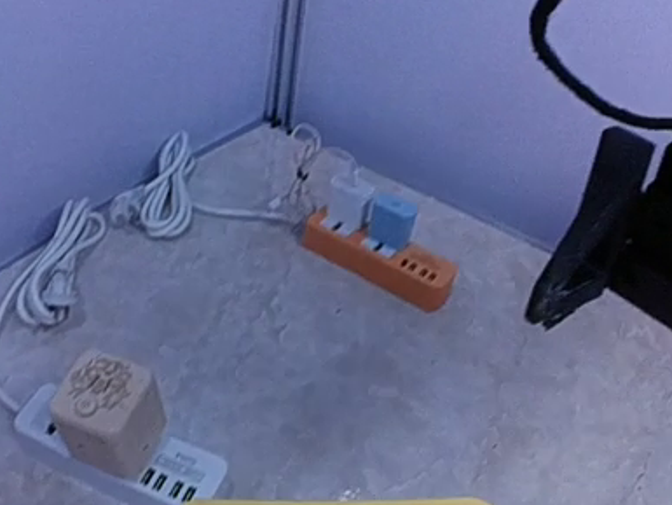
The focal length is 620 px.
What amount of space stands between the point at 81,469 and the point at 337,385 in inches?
8.65

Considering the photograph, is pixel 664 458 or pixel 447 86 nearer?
pixel 664 458

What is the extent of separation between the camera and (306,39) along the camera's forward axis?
2.805ft

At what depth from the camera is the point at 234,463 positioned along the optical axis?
430 millimetres

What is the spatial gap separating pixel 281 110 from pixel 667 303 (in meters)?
0.776

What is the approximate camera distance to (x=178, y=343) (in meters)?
0.517

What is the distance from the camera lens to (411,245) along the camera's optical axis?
2.055 ft

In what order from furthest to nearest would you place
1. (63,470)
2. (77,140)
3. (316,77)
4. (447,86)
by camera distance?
(316,77), (447,86), (77,140), (63,470)

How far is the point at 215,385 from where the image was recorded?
487 millimetres

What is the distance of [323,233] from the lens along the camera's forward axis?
2.069 ft

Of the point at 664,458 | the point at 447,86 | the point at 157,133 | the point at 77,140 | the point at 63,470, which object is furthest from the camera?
the point at 447,86

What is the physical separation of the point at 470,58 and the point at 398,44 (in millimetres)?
100

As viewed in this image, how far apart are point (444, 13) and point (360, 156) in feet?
0.840

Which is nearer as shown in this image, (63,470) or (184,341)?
(63,470)

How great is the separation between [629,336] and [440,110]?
0.375 meters

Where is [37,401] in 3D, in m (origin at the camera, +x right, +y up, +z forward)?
(-0.220, -0.107, 0.409)

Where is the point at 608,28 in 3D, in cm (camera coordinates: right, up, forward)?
(30.9, 25.8, 62.7)

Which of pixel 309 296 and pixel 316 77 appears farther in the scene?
pixel 316 77

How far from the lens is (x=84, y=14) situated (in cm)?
54.3

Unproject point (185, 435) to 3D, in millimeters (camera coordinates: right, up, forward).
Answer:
(-113, -138, 442)

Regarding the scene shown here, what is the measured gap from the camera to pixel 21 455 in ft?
1.318

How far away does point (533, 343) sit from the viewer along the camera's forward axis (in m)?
0.583

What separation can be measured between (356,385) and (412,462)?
8.5 centimetres
